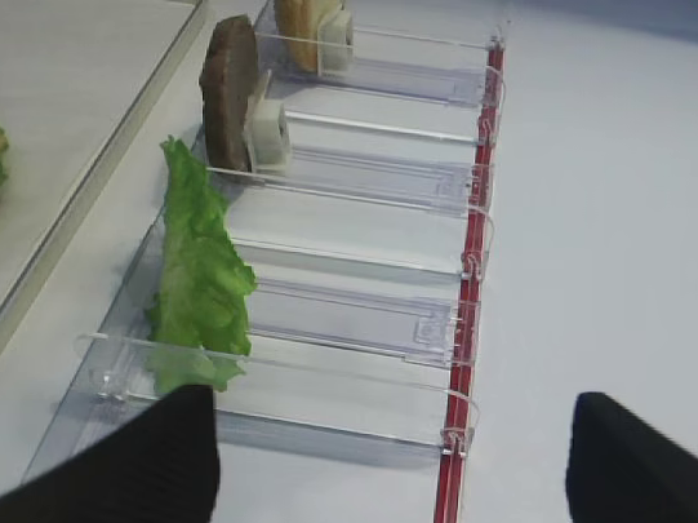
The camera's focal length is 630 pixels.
Is the lettuce at (199, 310) located on the left relative to the gripper in this image? Write 1 for yes and 0 for no.
1
Per the end effector's camera, does it need to go up or down to point at the red strip at (452, 465)? Reply in plain English.
From the wrist cam's viewpoint, getting the tool on the red strip at (452, 465) means going down.
sideways move needed to align with the red strip at (452, 465)? In millimetres, please. Reply in plain English.
Taken left-right from the claw, the red strip at (452, 465) is located 25 millimeters to the right.
what depth is the lettuce at (199, 310) at
In millimetres, please. Reply in plain English.
The lettuce at (199, 310) lies at roughly 274 millimeters from the camera.
Would the red strip at (452, 465) remain out ahead of the end effector after it moves 66 millimeters forward? Write 1 for yes and 0 for no.
1
